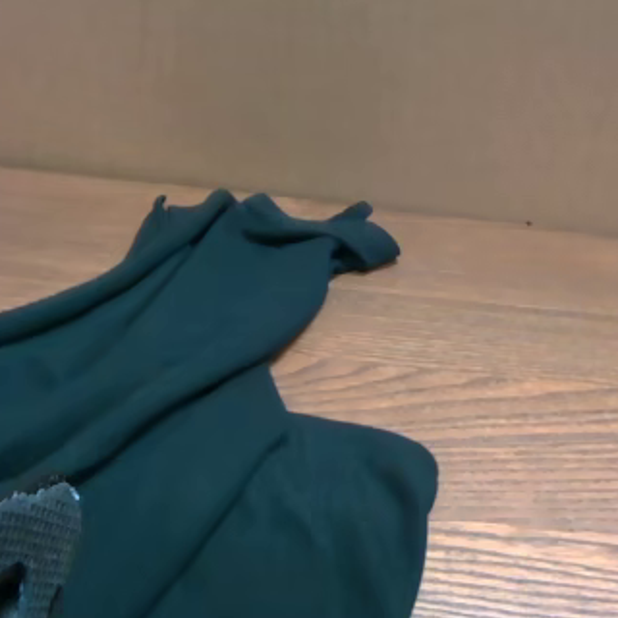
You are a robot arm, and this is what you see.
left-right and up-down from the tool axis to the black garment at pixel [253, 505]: 0.055 meters to the left; 0.145 meters down
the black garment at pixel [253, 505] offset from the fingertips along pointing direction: 0.142 meters
